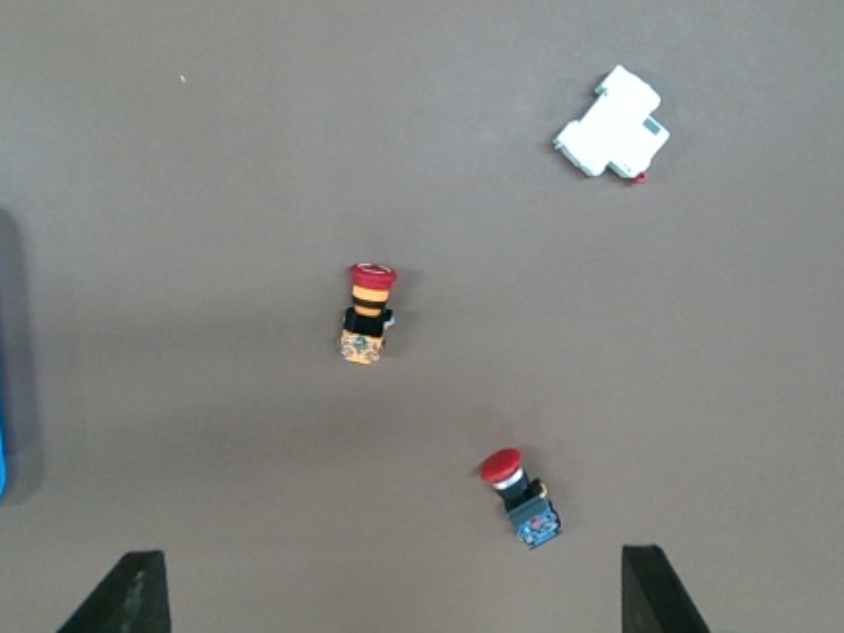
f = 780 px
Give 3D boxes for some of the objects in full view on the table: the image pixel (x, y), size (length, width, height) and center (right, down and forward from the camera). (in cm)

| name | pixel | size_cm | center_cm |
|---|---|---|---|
| small toy figure | [535, 522] | [8.2, 3.8, 3.0] | [8.4, 15.0, 65.5] |

